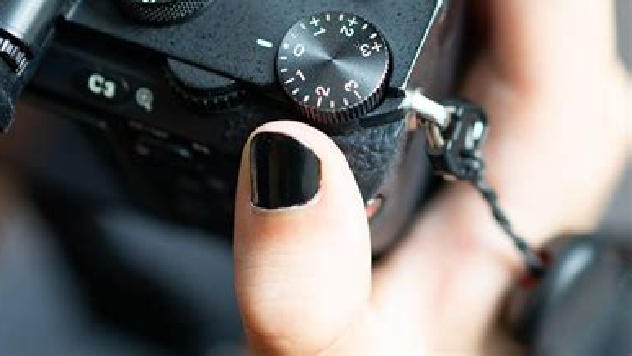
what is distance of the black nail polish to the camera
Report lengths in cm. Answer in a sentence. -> Judging by eye, the black nail polish is 25.5 centimeters from the camera.
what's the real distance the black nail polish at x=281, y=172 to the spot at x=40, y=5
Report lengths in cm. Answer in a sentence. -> In the real scene, the black nail polish at x=281, y=172 and the spot at x=40, y=5 are separated by 4.8 centimeters, point to point.
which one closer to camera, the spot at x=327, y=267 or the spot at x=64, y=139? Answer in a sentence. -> The spot at x=327, y=267 and the spot at x=64, y=139 differ in depth, and the closer of them is the spot at x=327, y=267.
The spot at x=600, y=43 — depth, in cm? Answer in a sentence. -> The camera sees the spot at x=600, y=43 at a depth of 33.9 centimeters.
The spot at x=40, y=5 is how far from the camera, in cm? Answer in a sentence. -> The spot at x=40, y=5 lies at roughly 26.4 centimeters from the camera.
